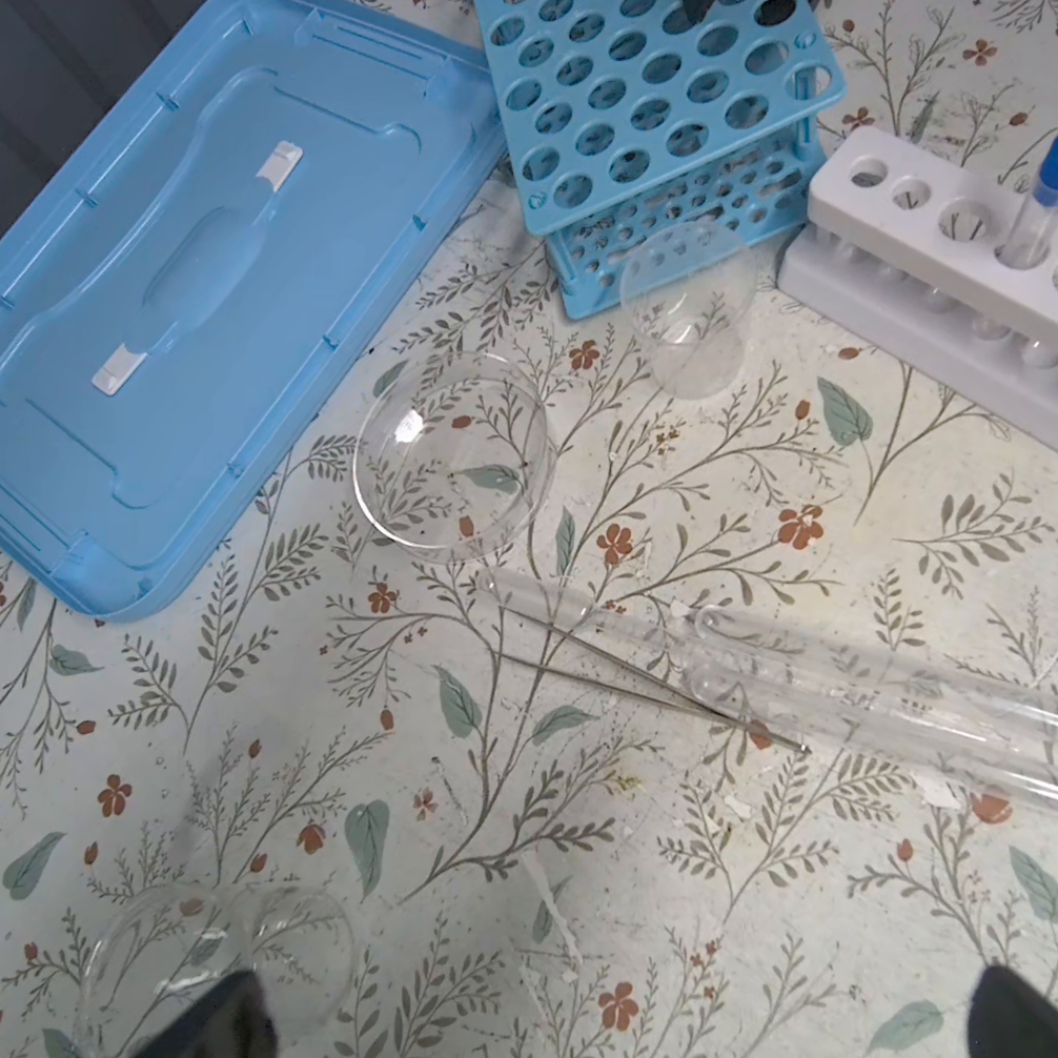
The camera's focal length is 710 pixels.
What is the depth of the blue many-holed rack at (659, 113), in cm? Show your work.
Physical span ~ 13.3 cm
Edge pixels: (510, 150), (842, 73)
Span in the image = sqrt((842 - 510)**2 + (150 - 73)**2) = 341 px
Distance from the camera = focal length * physical span / span in the image = 710 * 13.3 / 341 = 27.7 cm
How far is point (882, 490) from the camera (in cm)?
28.1
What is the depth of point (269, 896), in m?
0.284
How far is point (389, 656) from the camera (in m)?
0.305
